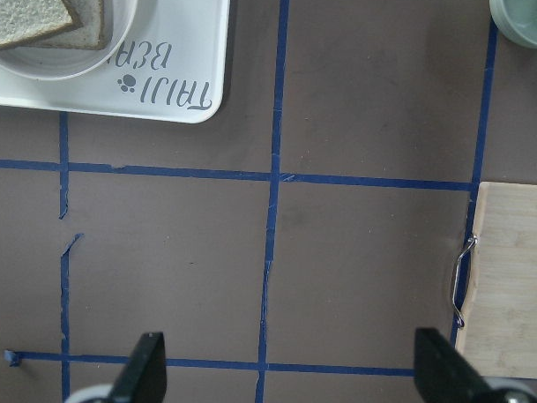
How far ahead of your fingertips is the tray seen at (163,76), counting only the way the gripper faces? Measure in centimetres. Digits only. 32.0
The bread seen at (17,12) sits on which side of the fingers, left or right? left
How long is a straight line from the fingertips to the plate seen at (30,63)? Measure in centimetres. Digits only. 44.6
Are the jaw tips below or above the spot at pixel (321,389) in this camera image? above
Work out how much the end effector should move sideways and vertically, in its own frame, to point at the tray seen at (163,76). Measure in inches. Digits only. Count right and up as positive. -4.6, 6.0
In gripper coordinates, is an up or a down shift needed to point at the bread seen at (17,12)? up
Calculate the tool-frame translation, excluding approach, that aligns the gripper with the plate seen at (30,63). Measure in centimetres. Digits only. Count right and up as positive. -26.6, 16.7
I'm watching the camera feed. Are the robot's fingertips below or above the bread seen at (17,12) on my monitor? below
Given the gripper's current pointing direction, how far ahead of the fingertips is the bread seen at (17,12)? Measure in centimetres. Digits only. 29.0
